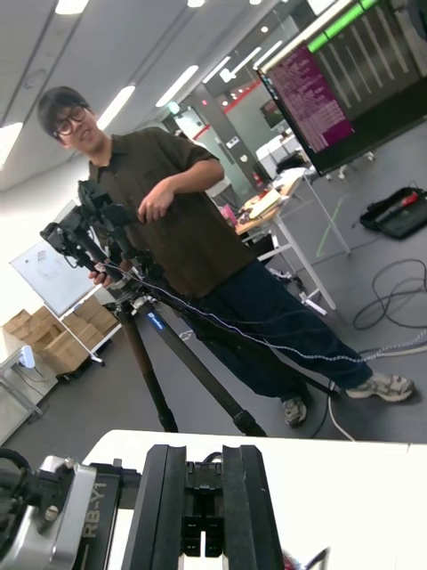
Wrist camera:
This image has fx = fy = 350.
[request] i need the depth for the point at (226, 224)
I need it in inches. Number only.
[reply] 56.6
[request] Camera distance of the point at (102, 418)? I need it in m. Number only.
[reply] 3.233
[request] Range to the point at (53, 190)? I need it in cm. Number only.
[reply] 572.5
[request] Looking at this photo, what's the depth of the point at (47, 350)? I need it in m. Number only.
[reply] 4.659
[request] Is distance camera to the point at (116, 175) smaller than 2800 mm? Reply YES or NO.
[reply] YES
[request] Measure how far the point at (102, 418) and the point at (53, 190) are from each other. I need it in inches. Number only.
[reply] 160.0
